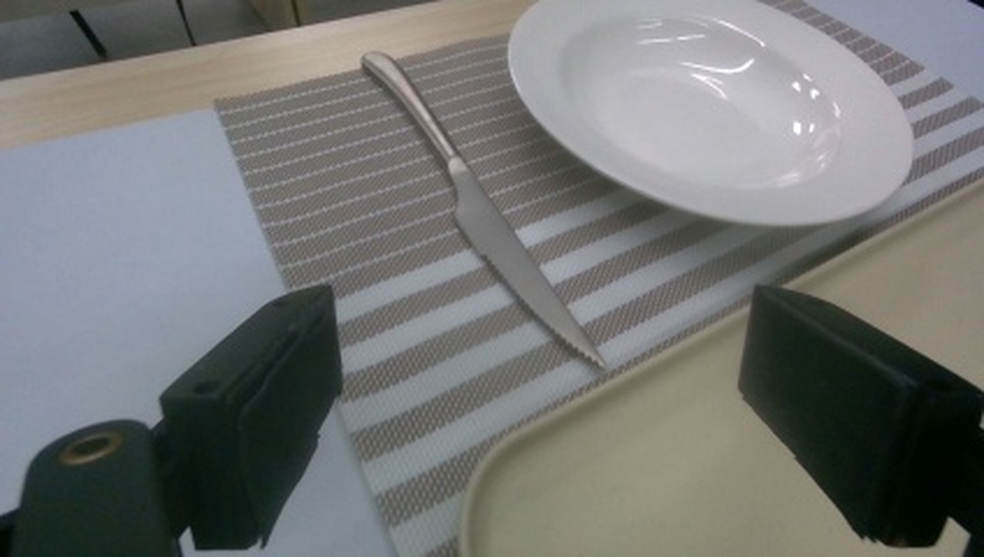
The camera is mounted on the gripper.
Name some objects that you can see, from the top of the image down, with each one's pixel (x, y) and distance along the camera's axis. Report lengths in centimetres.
white plate: [732, 110]; 29.8 cm
silver knife: [479, 219]; 23.6 cm
striped placemat: [442, 363]; 19.5 cm
beige tray: [669, 458]; 17.9 cm

